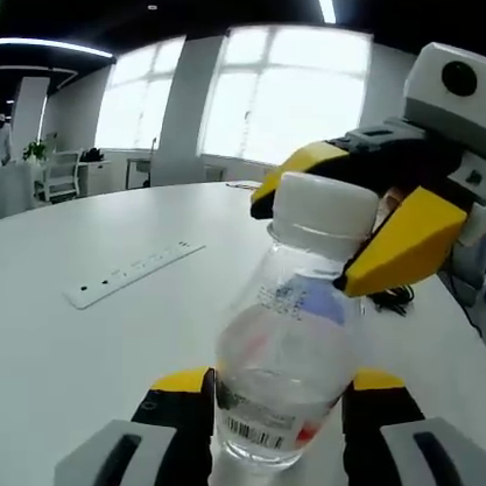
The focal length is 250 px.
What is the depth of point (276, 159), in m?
2.399
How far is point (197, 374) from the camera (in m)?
0.096
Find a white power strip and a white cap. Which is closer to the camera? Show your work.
White power strip: at (132, 275), depth ~ 30.7 cm
White cap: at (321, 208), depth ~ 6.7 cm
Compare the depths: 6.7 < 30.7
Closer to the camera: white cap
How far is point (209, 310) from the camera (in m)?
0.282
